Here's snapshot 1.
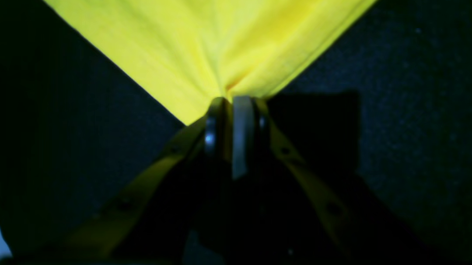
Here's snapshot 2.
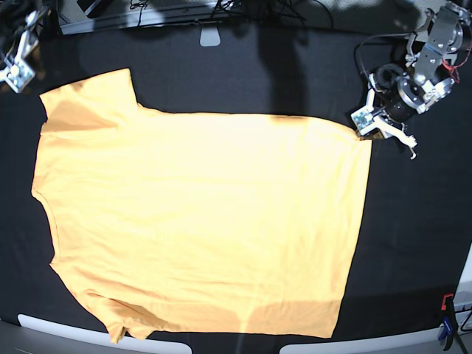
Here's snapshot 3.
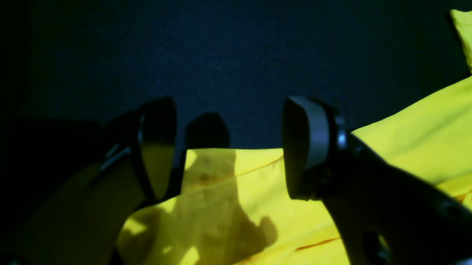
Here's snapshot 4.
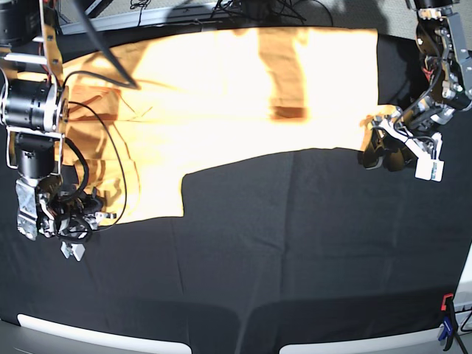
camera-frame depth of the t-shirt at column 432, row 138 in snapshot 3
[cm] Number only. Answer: 22.8
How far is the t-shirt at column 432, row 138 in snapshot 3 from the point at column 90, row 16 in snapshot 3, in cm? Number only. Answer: 31.3
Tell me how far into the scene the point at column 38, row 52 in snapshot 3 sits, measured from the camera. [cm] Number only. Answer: 15.5
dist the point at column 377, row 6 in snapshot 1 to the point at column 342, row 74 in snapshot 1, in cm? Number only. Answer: 2.7
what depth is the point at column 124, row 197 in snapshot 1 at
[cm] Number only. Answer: 6.5
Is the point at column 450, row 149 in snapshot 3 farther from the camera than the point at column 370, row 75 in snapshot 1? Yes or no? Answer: yes
